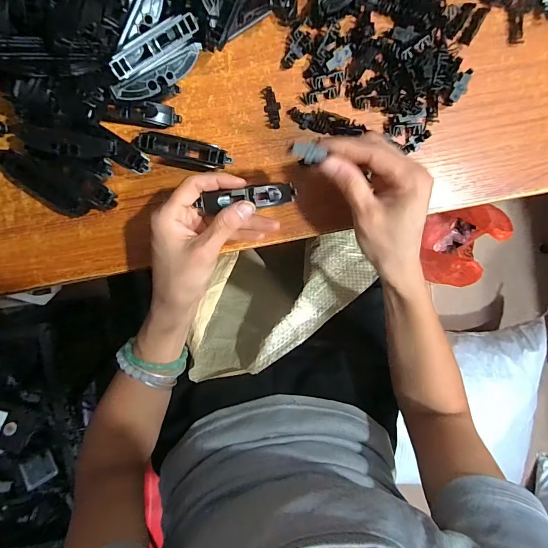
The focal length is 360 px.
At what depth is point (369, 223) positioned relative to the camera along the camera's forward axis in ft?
0.865

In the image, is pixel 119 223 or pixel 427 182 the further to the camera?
pixel 119 223

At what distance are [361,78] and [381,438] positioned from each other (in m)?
0.381

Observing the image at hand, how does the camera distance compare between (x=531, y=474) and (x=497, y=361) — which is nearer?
(x=497, y=361)

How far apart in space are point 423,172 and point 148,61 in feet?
0.732

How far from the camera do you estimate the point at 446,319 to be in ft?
3.337

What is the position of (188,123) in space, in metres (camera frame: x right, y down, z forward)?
(-0.076, -0.135, 0.327)

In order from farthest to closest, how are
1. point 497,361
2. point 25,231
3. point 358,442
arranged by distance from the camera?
point 497,361
point 358,442
point 25,231

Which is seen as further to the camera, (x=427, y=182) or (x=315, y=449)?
(x=315, y=449)

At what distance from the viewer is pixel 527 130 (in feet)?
1.146

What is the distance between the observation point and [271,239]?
1.130 ft

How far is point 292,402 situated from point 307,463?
6.7 cm

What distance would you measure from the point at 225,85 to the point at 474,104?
0.234 m

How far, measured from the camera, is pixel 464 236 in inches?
35.85

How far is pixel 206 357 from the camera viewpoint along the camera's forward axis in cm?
43.0

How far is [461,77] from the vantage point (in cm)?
33.0

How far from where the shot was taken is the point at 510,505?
275 mm

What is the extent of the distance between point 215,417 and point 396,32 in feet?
1.368

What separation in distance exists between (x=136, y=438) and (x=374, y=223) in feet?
0.953

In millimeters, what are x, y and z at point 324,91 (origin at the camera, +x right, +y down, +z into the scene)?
(45, -165, 329)

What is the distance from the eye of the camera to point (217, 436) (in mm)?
378

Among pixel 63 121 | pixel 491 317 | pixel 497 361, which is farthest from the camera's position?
pixel 491 317

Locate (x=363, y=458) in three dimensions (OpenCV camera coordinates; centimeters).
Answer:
(9.2, 18.9, 37.3)
